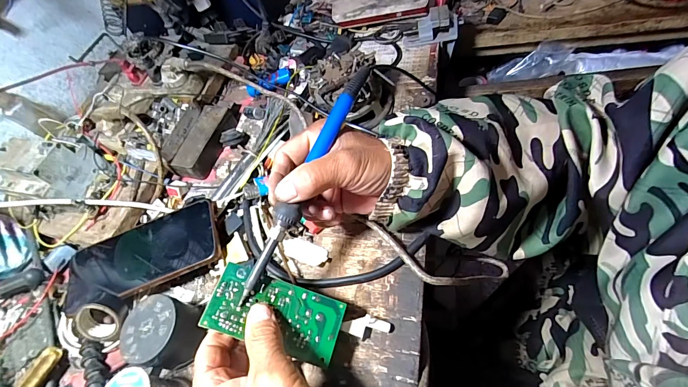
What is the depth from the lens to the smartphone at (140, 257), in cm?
35.9
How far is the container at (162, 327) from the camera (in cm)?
32.5
